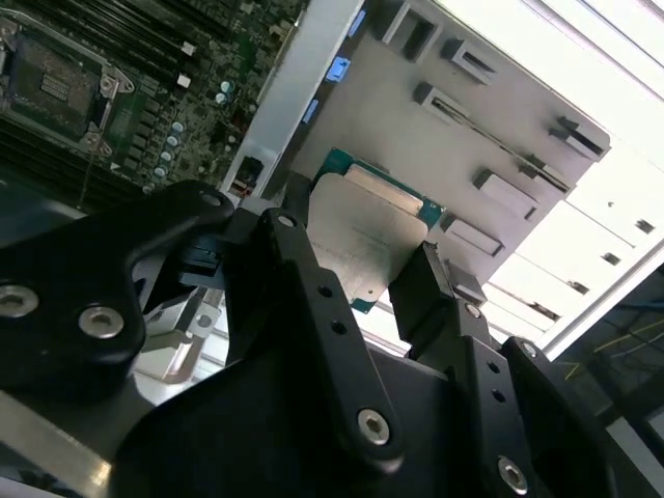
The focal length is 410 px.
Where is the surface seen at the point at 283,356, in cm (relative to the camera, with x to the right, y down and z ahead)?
(-0.9, 2.1, 7.7)

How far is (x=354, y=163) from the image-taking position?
0.132 m

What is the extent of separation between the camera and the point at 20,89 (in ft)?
0.993

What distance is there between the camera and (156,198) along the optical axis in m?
0.094

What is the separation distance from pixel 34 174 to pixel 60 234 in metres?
0.334

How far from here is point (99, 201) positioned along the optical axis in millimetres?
349

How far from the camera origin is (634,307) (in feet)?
4.379

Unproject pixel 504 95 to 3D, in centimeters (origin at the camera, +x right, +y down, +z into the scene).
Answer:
(13.5, -11.7, 31.7)

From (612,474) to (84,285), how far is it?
104 millimetres

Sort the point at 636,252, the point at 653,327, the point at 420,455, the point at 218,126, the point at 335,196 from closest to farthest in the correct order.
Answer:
the point at 420,455, the point at 335,196, the point at 218,126, the point at 636,252, the point at 653,327

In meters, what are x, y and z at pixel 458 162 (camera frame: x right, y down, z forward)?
(0.106, -0.070, 0.341)

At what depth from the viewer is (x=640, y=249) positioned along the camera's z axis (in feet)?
1.261

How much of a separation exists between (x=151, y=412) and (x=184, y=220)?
44 millimetres

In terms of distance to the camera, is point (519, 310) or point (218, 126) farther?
point (519, 310)

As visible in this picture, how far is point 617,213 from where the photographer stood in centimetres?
36.9

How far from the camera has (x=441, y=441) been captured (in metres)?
0.074

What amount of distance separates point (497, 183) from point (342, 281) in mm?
239

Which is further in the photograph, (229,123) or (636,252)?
(636,252)

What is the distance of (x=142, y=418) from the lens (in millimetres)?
59

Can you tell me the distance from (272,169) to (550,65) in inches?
10.01

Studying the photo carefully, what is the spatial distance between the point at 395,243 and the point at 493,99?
0.766 feet

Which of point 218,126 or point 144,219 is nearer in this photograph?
point 144,219

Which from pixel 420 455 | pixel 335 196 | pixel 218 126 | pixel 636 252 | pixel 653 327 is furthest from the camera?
pixel 653 327
